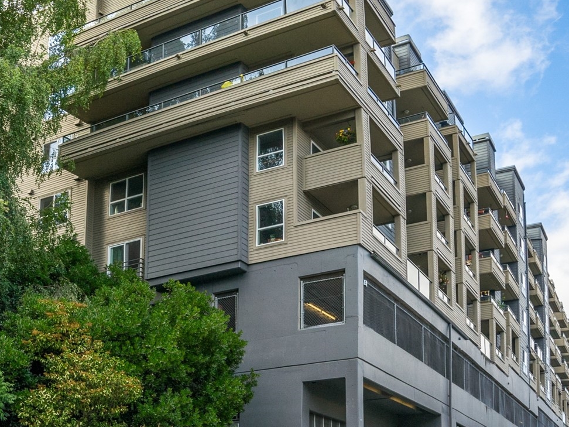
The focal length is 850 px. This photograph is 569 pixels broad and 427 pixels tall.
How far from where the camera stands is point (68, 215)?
1265 inches

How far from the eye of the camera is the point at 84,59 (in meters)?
26.3

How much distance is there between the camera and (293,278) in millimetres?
26044

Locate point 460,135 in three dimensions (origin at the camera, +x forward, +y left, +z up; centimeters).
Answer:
(3961, -805, 357)

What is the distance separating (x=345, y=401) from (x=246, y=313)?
4.52 metres

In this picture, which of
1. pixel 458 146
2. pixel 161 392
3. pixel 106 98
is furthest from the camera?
pixel 458 146

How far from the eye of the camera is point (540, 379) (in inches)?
2346

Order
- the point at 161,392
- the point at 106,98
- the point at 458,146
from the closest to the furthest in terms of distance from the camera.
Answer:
the point at 161,392 → the point at 106,98 → the point at 458,146

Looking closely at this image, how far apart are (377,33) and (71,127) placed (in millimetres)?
12876

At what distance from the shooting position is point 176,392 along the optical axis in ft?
68.5

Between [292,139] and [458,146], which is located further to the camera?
[458,146]

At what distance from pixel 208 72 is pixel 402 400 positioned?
13.1 meters

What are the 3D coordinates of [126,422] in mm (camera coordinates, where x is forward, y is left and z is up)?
(19868, 3757, -4951)

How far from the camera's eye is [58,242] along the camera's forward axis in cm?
2769

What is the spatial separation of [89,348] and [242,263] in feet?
25.9

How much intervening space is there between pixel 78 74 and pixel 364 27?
10.2 meters

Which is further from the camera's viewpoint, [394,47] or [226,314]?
[394,47]

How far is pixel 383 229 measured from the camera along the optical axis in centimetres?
3233

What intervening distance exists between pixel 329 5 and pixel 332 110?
10.8 feet

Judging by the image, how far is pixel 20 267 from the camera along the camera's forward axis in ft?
77.1

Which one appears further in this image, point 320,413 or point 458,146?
point 458,146

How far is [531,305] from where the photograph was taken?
59814 millimetres

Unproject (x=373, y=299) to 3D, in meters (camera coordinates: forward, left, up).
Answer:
(26.50, -2.74, -2.65)
